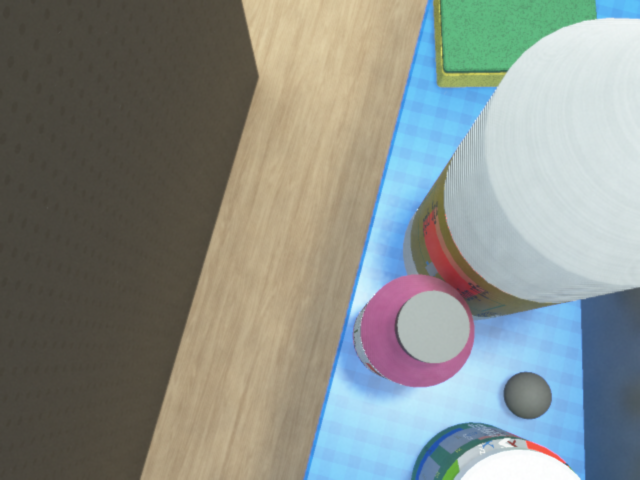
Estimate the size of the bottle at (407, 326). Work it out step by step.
True size ≈ 5.4 cm
Opposite edges: (365, 305), (468, 356)
Apparent size = √((468 − 365)² + (356 − 305)²) = 115 px
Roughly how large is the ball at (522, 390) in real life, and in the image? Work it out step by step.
True size ≈ 2.7 cm
Opposite edges: (510, 378), (545, 412)
Apparent size = √((545 − 510)² + (412 − 378)²) = 49 px
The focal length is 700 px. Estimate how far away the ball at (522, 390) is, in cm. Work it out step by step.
Distance from the camera = focal length × true size / apparent size = 700 × 2.7 / 49 = 38.6 cm
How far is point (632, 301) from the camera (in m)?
0.373
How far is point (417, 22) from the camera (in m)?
1.396
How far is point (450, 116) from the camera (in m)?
0.468
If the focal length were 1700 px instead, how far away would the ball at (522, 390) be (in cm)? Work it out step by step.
Distance from the camera = focal length × true size / apparent size = 1700 × 2.7 / 49 = 93.7 cm
